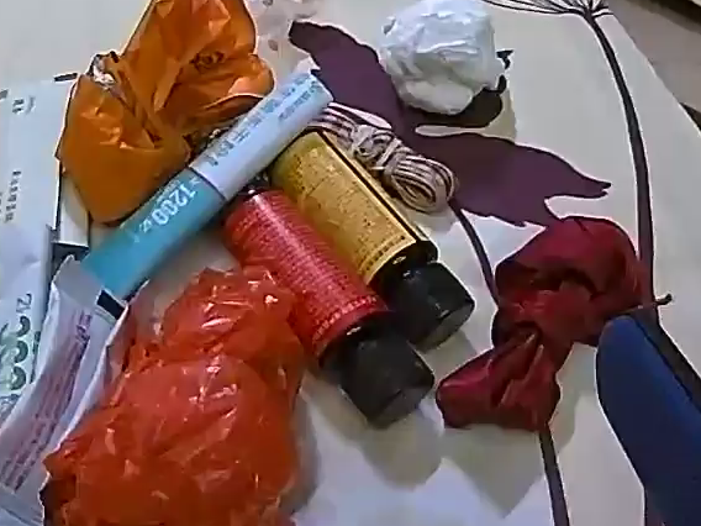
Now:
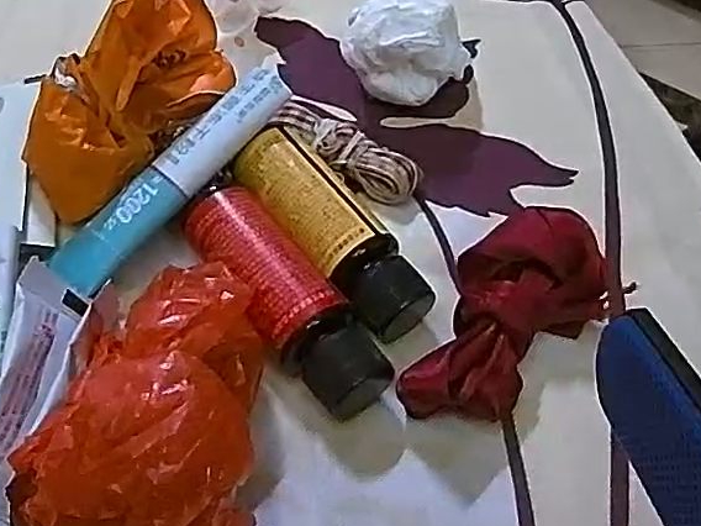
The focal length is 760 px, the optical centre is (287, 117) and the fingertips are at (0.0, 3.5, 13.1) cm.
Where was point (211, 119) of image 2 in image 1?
[250, 122]
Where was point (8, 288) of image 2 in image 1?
[41, 287]
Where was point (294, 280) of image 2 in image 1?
[335, 286]
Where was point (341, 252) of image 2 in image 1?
[381, 259]
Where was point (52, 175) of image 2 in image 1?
[87, 175]
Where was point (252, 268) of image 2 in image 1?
[292, 272]
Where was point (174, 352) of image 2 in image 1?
[219, 356]
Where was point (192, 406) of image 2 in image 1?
[240, 411]
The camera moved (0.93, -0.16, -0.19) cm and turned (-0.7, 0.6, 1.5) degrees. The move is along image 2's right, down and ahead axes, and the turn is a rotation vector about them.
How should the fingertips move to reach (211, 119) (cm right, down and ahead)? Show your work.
In image 1: (250, 122)
Lens distortion: small
Without the rotation = (250, 122) rotated by (0.7, -0.6, -1.5) degrees = (242, 114)
Parallax in x = 242 − 211 = 31 px
Pixels from centre = 242 − 287 = -45 px
Depth = (focal length × move right − pixels from centre × move ahead) / parallax = (760 × 0.93 − (-45) × (-0.19)) / 31 = (706.8 − 8.55) / 31 = 698.25 / 31 = 22.5 cm
Right of the camera = (x − centre x) × depth / focal length = (211 − 287) × 22.5 / 760 = -2.2 cm
Down from the camera = (y − centre y) × depth / focal length = (119 − 117) × 22.5 / 760 = 0.1 cm
Offset = (right, down, depth) − fingertips = (-2.2, 0.1, 22.5) − (0.0, 3.5, 13.1) = (-2.2, -3.4, 9.4) cm
Between the fingers? no
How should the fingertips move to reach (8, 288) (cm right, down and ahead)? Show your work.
In image 1: (41, 287)
Lens distortion: too large to triangulate
Depth ≈ 19.0 cm
Right of the camera ≈ -7.5 cm
Down from the camera ≈ 4.6 cm
Offset = (right, down, depth) − fingertips = (-7.5, 4.6, 19.0) − (0.0, 3.5, 13.1) = (-7.5, 1.1, 5.9) cm
Between the fingers? no
